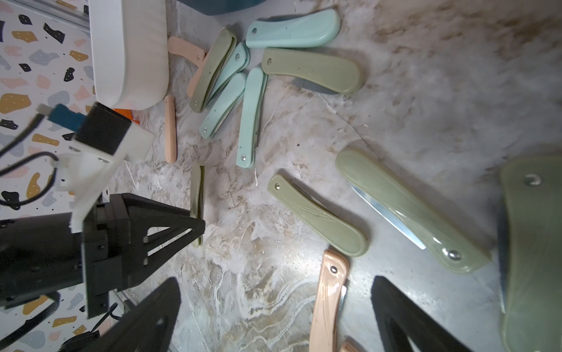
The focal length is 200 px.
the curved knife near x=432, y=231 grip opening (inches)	1.0
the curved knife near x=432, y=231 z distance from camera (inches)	4.7
